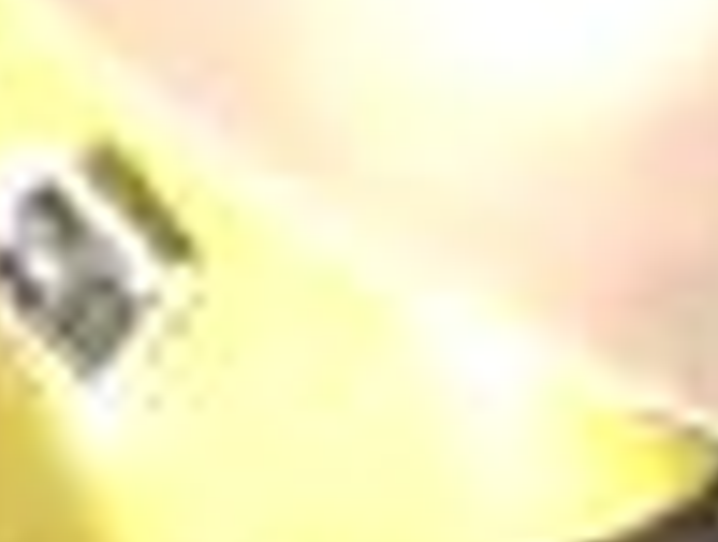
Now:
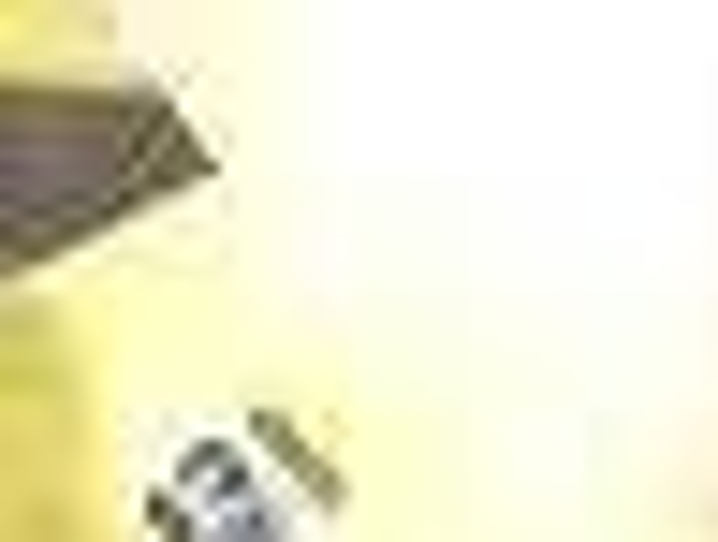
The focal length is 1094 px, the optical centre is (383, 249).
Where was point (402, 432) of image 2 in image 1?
[249, 174]
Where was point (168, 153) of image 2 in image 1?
out of view
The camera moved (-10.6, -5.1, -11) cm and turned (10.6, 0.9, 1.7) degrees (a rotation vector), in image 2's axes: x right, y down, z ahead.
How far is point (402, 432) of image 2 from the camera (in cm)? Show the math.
Same point in image 1: (249, 174)
Lens distortion: small
With the camera's turn undone = (249, 174) rotated by (-10.6, -0.9, -1.7) degrees = (232, 381)
Disparity in x = 232 − 402 = -170 px
Pixels from centre = 232 − 383 = -151 px
Depth = (focal length × move right − pixels from centre × move ahead) / disparity = (1094 × (-10.6) − (-151) × (-11)) / (-170) = (-11596.4 − 1661) / (-170) = -13257.4 / (-170) = 78.0 cm
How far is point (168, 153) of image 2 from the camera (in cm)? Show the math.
Same point in image 1: out of view, so can't triangulate
Depth by eye ≈ 141.8 cm
